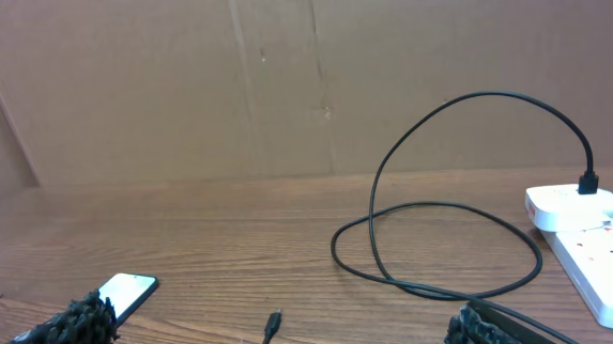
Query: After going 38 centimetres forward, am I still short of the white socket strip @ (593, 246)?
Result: No
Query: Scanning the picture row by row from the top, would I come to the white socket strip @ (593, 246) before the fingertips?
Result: Yes
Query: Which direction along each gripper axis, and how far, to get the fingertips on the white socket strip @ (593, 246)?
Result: 0.281 metres right, 0.109 metres down, 0.202 metres forward
